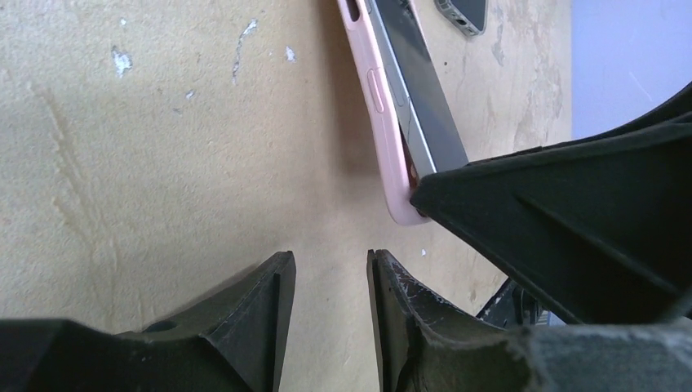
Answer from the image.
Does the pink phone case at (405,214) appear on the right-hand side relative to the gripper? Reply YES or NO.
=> YES
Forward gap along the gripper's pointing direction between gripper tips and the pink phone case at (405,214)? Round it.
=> ~0.01m
